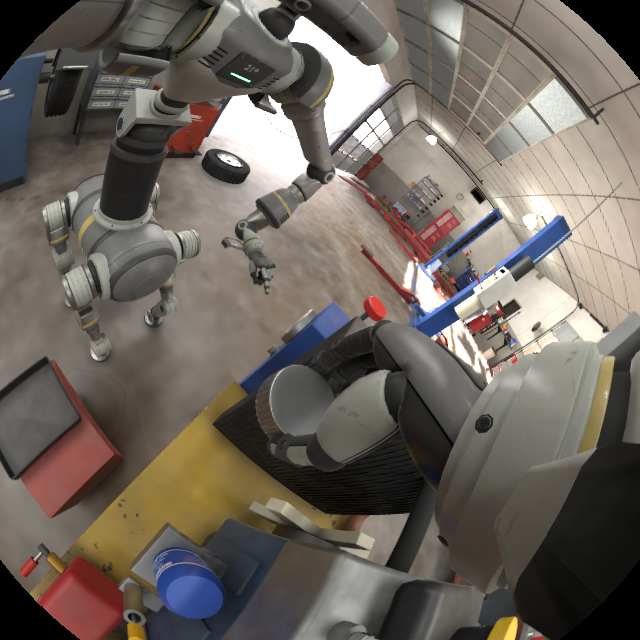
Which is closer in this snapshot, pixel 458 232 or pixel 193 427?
pixel 193 427

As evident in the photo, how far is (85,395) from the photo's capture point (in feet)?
1.910

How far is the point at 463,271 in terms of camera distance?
8768mm

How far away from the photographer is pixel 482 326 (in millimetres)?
5918

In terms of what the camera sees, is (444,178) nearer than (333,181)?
No

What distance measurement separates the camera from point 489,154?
4.300 metres

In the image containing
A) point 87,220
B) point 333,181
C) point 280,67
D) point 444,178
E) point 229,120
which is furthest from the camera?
point 444,178

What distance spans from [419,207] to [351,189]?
4.294 m

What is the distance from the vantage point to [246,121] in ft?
13.384

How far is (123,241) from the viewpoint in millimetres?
460

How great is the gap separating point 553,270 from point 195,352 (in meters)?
9.670

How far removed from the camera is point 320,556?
151mm

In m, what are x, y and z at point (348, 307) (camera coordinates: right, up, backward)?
(0.261, 0.114, -2.192)

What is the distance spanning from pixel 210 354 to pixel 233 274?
603 mm

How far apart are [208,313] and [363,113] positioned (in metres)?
6.427

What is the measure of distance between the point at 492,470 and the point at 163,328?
122.7cm

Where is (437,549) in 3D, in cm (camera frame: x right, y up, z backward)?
(97.1, -189.7, -116.7)

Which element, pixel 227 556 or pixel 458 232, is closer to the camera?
pixel 227 556

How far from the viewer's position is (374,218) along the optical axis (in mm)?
5453

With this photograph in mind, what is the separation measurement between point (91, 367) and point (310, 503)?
37.98 inches

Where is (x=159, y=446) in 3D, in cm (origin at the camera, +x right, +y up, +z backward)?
(-62.6, -49.4, -70.3)

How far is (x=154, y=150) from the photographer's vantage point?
1.206 ft

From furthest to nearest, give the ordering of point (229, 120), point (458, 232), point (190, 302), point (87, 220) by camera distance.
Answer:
point (458, 232)
point (229, 120)
point (190, 302)
point (87, 220)
